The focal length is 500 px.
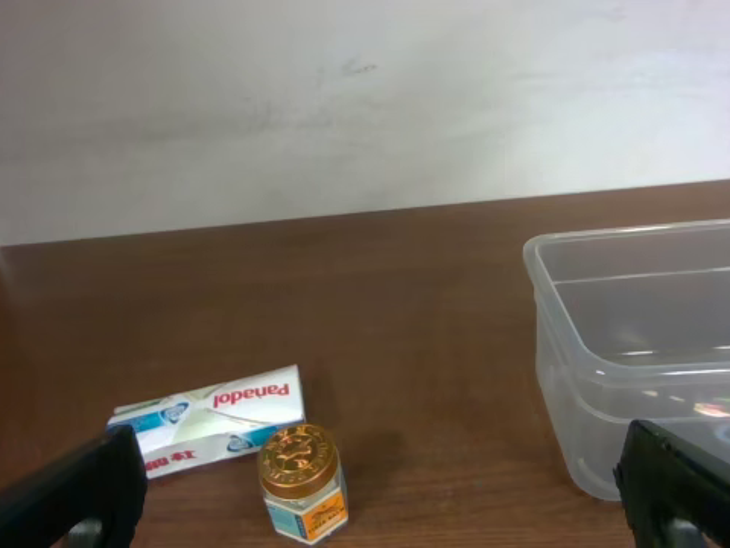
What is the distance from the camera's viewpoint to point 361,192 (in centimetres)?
62.2

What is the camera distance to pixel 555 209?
1.876 feet

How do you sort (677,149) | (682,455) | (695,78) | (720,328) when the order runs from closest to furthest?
(682,455), (720,328), (695,78), (677,149)

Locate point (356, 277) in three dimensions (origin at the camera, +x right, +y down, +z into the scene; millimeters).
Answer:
(-8, 4, 492)

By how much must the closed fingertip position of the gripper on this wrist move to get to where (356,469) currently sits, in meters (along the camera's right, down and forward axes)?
(-0.008, 0.082, 0.199)

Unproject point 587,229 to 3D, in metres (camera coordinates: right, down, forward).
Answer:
(0.240, -0.048, 0.520)

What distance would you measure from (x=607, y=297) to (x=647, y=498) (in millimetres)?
248

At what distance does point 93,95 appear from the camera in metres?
0.58

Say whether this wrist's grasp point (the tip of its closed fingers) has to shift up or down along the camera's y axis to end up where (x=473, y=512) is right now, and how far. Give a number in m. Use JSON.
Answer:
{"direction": "down", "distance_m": 0.093}

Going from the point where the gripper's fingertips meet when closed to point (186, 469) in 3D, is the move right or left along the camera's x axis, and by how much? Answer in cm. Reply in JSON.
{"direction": "left", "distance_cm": 11.4}

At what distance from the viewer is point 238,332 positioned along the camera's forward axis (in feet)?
1.43

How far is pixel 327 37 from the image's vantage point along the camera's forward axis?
537mm

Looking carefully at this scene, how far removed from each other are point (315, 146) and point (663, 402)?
1.586 feet

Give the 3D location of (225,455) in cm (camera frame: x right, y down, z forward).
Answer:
(-8.5, 11.1, 30.5)

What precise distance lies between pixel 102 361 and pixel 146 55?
344 millimetres

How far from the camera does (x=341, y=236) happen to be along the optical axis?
57.8cm

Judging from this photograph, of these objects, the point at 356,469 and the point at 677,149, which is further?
the point at 677,149

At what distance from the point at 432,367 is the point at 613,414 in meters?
0.16

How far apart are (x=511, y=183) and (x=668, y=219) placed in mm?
179

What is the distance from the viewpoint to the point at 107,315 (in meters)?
0.49

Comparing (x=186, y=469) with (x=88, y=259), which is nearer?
(x=186, y=469)

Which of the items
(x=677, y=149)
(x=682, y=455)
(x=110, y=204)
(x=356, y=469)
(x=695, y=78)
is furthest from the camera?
(x=110, y=204)

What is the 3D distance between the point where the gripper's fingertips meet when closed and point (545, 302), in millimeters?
185

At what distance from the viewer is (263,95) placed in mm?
570

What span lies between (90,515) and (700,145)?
68.9cm

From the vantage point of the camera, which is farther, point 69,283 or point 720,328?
point 69,283

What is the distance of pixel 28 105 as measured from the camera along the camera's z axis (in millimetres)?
592
